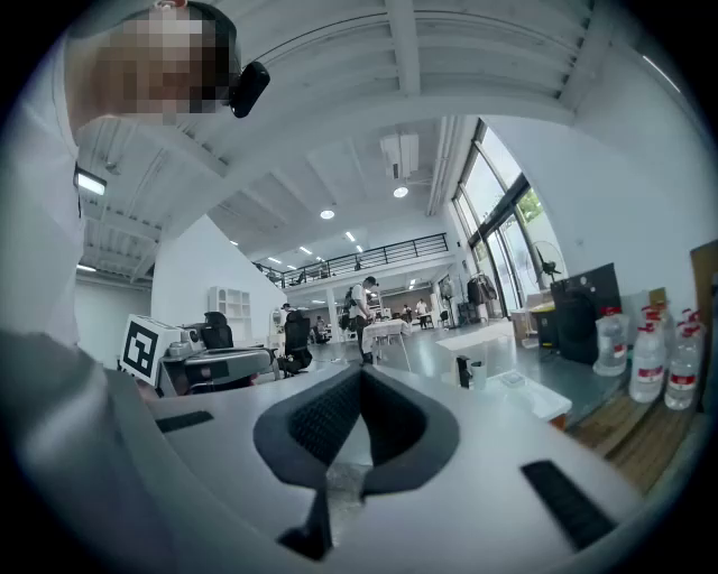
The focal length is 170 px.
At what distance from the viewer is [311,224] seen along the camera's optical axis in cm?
734.5

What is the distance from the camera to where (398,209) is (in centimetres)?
670.0

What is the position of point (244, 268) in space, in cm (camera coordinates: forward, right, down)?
(384.3, -303.4, -42.7)

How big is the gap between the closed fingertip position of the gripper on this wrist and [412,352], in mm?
3574

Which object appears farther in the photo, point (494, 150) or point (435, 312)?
point (435, 312)

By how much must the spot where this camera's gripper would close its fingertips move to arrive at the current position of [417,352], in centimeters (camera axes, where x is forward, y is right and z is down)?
(307.4, 113.6, 130.8)

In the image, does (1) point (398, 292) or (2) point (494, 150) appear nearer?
(2) point (494, 150)

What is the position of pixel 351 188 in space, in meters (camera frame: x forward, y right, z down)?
(5.991, -0.385, -3.704)

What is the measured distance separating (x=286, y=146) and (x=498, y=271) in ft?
16.335

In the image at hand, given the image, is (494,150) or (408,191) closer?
(494,150)

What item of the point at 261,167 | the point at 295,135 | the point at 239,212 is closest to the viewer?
the point at 295,135

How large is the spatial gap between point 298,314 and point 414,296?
6.183 metres

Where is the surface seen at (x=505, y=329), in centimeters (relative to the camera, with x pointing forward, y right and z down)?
(291.9, 307.1, 94.3)

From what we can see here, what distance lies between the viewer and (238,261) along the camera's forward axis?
369.4 cm

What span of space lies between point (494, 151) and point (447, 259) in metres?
4.020

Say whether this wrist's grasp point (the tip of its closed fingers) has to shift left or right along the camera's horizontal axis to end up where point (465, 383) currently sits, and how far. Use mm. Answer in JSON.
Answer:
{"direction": "right", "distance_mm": 467}

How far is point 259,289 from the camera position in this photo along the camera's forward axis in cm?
424.4

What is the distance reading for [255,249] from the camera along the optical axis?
7.946m

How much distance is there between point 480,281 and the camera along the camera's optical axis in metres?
3.975

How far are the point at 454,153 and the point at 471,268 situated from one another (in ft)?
11.143

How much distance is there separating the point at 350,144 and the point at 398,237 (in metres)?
3.883

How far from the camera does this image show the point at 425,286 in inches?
294.96

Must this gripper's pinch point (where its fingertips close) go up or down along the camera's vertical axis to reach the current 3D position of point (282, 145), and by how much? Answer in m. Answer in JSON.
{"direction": "up", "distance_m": 1.254}

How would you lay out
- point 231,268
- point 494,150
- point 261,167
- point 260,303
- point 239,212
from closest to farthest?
point 261,167 → point 494,150 → point 231,268 → point 260,303 → point 239,212

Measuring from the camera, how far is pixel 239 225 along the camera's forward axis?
6639mm

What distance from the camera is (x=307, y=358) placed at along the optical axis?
6.775ft

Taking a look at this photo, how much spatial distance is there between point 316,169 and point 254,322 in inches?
199.13
